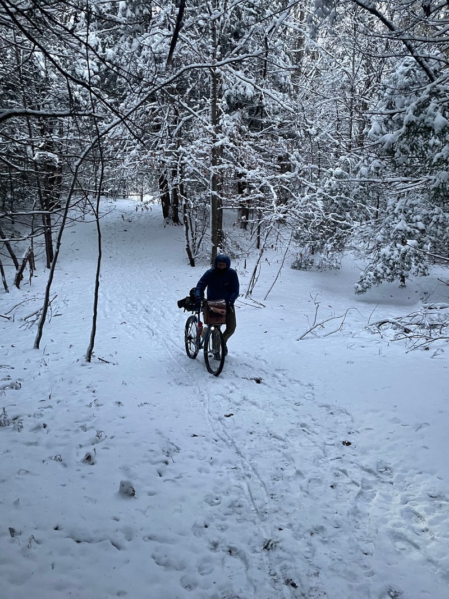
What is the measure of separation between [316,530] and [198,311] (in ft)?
14.7

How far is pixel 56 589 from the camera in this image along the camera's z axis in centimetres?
254

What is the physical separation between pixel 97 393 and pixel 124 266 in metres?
13.6

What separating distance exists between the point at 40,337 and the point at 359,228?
11844 millimetres

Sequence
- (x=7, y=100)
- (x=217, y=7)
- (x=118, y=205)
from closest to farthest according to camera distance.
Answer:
(x=7, y=100), (x=217, y=7), (x=118, y=205)

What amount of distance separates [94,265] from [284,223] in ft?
32.1

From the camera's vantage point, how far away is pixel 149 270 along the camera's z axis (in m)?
17.8

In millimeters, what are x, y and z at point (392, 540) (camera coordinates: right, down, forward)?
(1423, 2045, 3139)

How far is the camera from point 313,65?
1823 centimetres

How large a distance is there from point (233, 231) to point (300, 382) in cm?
1601

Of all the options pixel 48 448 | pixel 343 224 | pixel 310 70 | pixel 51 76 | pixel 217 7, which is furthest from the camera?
pixel 310 70

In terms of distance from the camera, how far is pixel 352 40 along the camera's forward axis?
1392 centimetres

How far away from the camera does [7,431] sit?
447cm

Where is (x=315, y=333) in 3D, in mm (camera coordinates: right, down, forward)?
(2248, 830, 9109)

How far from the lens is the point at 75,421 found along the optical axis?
4812 millimetres

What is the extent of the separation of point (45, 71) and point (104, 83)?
12386 mm

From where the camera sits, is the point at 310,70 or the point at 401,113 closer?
the point at 401,113

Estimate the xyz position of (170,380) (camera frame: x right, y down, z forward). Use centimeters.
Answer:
(-94, 142, 648)

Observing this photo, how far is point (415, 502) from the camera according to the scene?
11.6 ft

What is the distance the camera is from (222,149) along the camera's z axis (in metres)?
14.2

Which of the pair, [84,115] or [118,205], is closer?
[84,115]

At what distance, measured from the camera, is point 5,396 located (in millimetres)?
5480

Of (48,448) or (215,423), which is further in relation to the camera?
(215,423)
